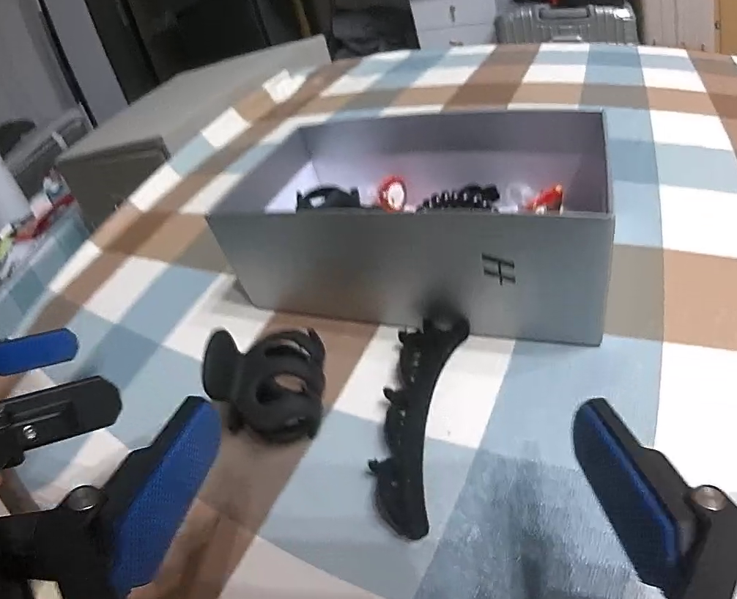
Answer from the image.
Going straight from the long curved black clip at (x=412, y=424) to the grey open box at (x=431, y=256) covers 63 mm.
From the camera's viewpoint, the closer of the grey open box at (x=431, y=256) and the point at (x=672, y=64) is the grey open box at (x=431, y=256).
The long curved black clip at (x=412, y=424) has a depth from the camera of 159 mm.
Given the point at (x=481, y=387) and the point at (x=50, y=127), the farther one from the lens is the point at (x=50, y=127).
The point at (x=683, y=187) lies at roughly 220 mm from the camera.
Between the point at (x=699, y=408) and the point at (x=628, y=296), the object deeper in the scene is the point at (x=628, y=296).
